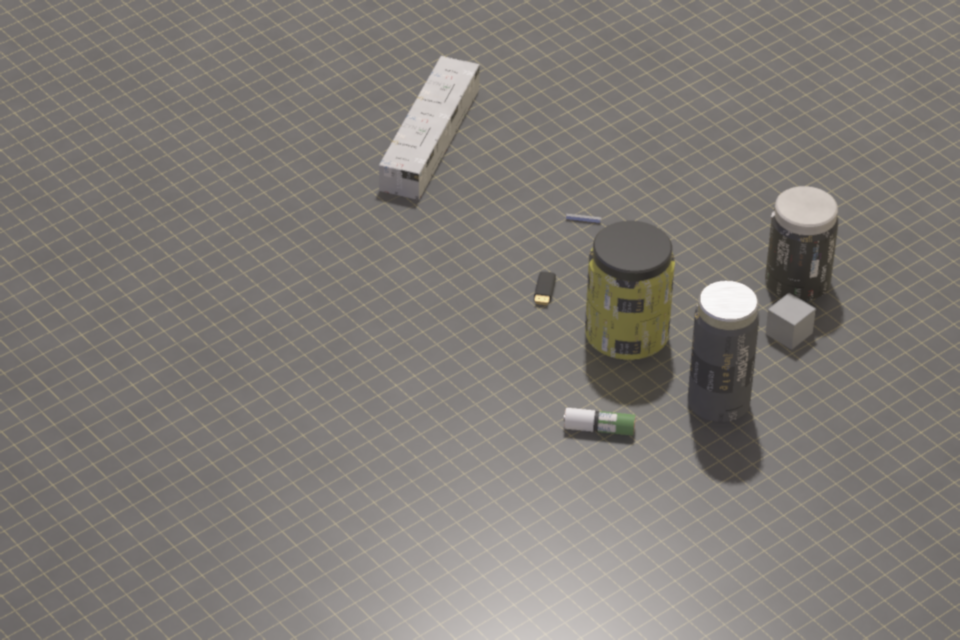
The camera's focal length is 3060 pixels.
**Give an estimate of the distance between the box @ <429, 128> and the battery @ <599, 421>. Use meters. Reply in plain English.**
The real-world distance between the box @ <429, 128> and the battery @ <599, 421> is approximately 0.47 m.

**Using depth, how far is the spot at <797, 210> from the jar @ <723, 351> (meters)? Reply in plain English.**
The spot at <797, 210> and the jar @ <723, 351> are 0.23 m apart.

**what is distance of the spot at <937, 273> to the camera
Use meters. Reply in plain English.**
The distance from the camera to the spot at <937, 273> is 3.25 m.

